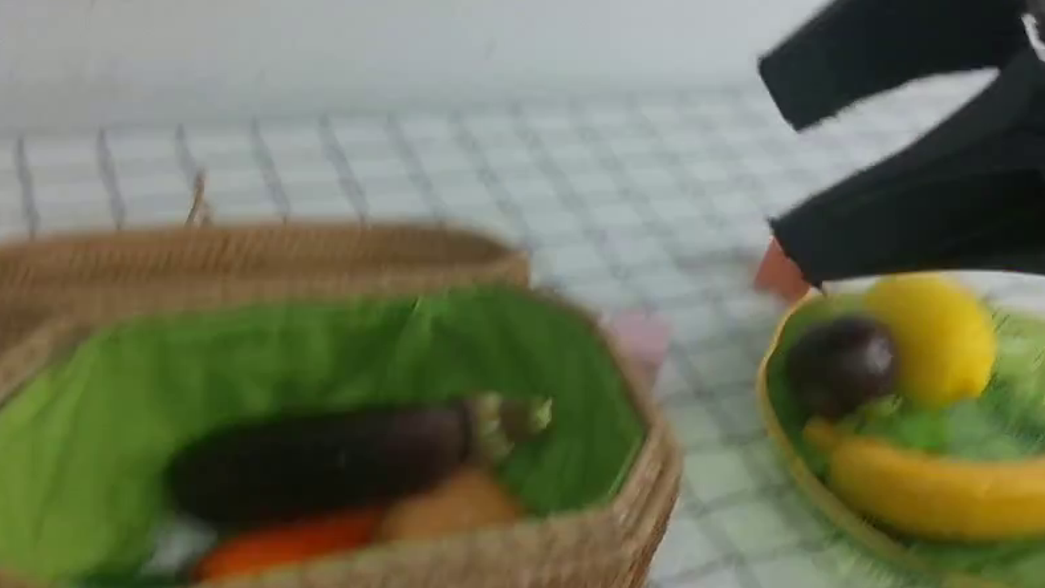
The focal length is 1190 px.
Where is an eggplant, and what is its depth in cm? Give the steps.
Pixel: (288, 467)
Opposite edges: (167, 491), (549, 417)
Span in pixels = sqrt((549 - 167)**2 + (491 - 417)**2) = 389 px
True span ~ 16.8 cm
Distance = focal length * true span / span in pixels = 1190 * 16.8 / 389 = 51.4 cm
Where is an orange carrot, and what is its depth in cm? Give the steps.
Pixel: (276, 547)
Opposite edges: (198, 564), (378, 525)
Span in pixels = sqrt((378 - 198)**2 + (564 - 525)**2) = 184 px
True span ~ 7.8 cm
Distance = focal length * true span / span in pixels = 1190 * 7.8 / 184 = 50.4 cm
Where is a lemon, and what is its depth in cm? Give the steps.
Pixel: (936, 319)
Opposite edges: (898, 351), (988, 313)
Span in pixels = sqrt((988 - 898)**2 + (351 - 313)**2) = 98 px
True span ~ 5.8 cm
Distance = focal length * true span / span in pixels = 1190 * 5.8 / 98 = 70.4 cm
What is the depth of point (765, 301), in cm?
81.9
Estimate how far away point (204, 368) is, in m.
0.503
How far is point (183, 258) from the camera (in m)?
0.641
